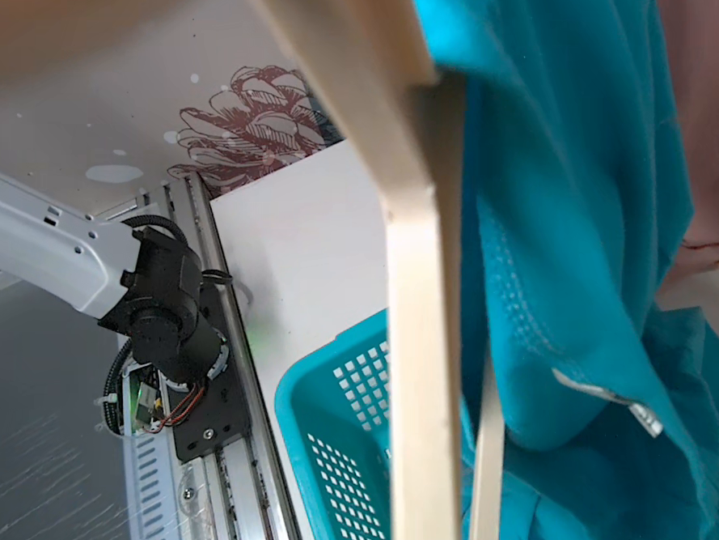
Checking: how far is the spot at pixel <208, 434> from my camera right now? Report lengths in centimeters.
around 54.3 cm
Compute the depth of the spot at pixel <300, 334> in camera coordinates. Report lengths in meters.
around 0.599 m
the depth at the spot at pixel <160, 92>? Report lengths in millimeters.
around 742 mm
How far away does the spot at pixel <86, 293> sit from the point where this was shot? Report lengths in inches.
around 18.8 in
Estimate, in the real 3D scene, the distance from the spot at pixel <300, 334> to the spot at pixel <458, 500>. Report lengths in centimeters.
around 54.7 cm
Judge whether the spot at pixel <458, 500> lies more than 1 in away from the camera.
yes
